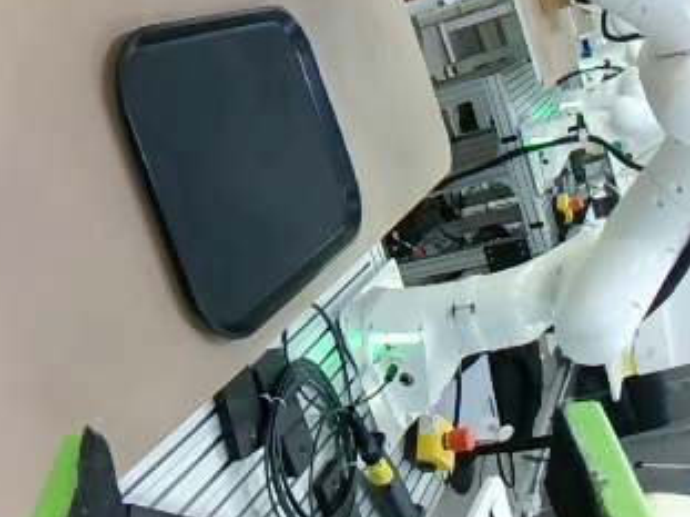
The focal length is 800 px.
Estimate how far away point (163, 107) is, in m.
0.645
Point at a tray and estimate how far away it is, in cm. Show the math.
Pixel: (238, 167)
Edge pixels: (193, 21), (290, 297)
Span in pixels = sqrt((290 - 193)**2 + (297 - 21)**2) = 293 px
Actual span ~ 26.7 cm
Depth = focal length * actual span / span in pixels = 800 * 26.7 / 293 = 72.9 cm
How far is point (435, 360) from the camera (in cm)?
114.9
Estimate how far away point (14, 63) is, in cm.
51.7
